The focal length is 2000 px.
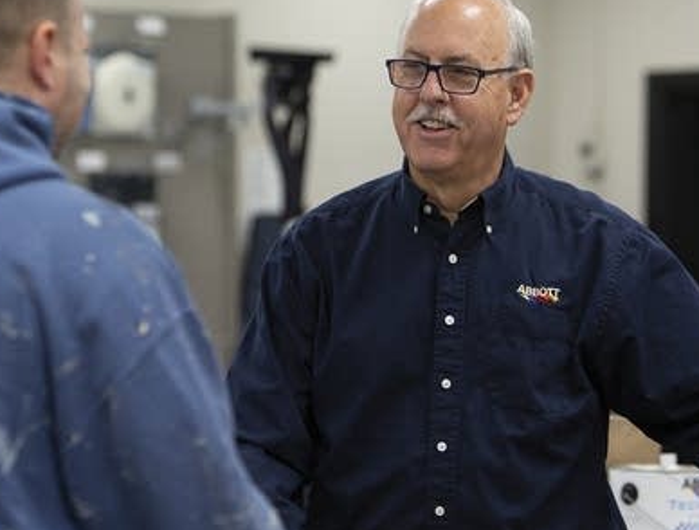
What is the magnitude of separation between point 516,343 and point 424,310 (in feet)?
0.48

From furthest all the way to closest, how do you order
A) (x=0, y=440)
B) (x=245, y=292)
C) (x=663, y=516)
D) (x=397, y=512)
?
1. (x=245, y=292)
2. (x=663, y=516)
3. (x=397, y=512)
4. (x=0, y=440)

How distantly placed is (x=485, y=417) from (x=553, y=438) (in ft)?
0.35

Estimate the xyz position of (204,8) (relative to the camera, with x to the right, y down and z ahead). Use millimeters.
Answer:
(-665, -1177, 9231)

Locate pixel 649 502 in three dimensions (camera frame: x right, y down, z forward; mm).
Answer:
(528, 417, 3504)

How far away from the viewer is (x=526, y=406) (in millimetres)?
2957

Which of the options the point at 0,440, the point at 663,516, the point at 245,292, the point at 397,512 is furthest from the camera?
the point at 245,292

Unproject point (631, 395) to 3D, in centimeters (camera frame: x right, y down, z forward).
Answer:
(42, 20, 299)

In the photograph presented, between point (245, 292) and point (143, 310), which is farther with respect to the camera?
point (245, 292)

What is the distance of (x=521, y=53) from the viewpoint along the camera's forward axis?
10.3 feet

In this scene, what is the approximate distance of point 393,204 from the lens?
311 cm

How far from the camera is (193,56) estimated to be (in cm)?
898

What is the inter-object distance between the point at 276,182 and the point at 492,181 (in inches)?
241

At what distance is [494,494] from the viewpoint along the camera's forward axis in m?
2.91

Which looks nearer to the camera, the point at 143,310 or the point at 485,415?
the point at 143,310

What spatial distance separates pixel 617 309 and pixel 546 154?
796 cm

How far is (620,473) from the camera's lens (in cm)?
352

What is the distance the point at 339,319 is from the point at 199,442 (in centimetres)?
139

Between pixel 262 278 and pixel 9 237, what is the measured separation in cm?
150

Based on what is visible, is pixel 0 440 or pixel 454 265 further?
pixel 454 265

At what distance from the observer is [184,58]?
8.96m

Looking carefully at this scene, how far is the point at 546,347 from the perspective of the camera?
298 centimetres

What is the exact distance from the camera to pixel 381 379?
298cm
